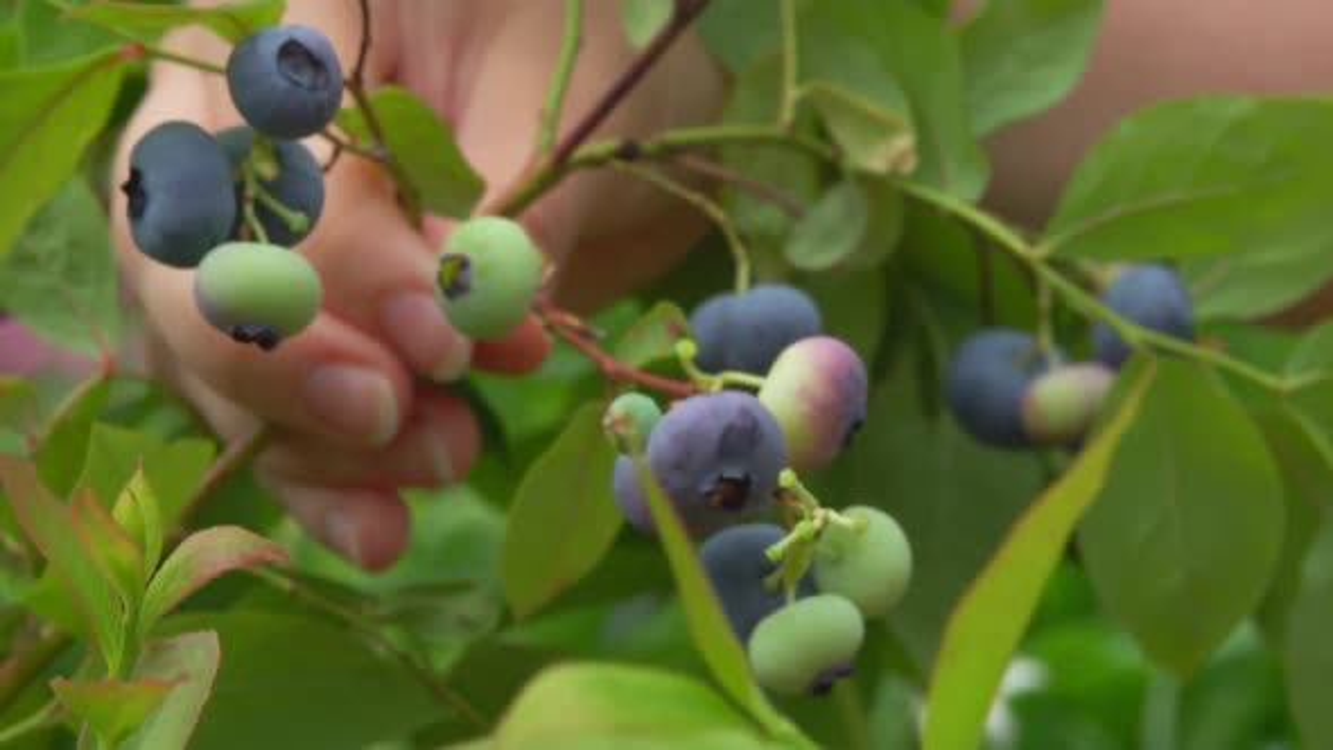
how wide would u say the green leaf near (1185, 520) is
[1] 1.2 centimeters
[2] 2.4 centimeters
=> [2]
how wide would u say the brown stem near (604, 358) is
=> 0.2 centimeters
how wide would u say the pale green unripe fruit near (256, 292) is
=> 1.3 centimeters
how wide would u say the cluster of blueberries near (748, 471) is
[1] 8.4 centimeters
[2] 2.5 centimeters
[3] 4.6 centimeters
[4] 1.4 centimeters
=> [2]
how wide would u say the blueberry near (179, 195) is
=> 1.5 centimeters
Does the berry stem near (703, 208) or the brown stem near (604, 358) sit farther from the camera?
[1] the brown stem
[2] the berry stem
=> [2]
